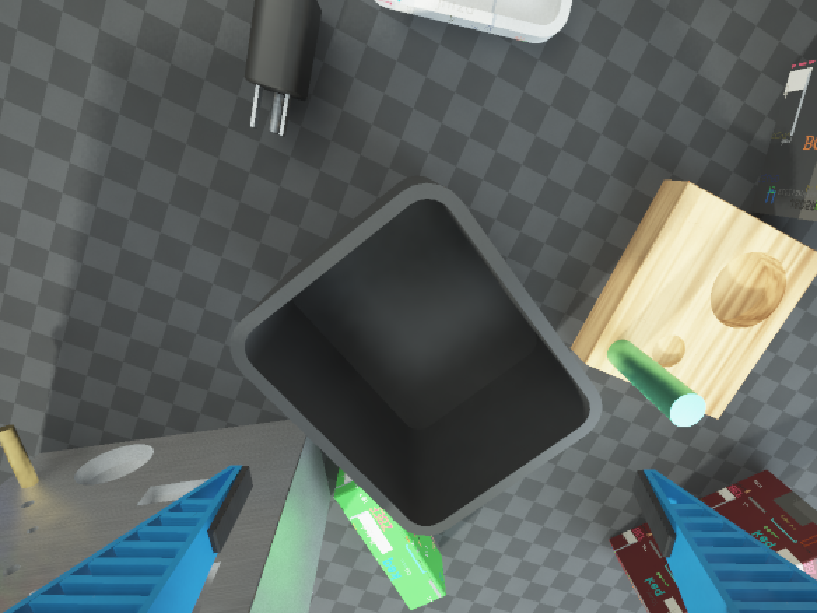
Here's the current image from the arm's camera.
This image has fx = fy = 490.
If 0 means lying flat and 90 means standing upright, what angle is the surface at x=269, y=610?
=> 90 degrees
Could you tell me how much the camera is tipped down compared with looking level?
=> 74 degrees
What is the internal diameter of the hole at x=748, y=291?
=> 4 cm
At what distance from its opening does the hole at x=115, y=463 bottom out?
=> 1 cm
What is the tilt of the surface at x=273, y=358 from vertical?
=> 0 degrees
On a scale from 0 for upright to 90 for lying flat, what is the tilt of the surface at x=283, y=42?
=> 87 degrees
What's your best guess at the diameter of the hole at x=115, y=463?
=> 4 cm
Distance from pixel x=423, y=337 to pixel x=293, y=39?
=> 16 cm
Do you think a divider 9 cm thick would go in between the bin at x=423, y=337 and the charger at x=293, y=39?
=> no
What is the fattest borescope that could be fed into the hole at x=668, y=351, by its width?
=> 2 cm
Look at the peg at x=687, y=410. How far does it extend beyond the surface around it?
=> 7 cm
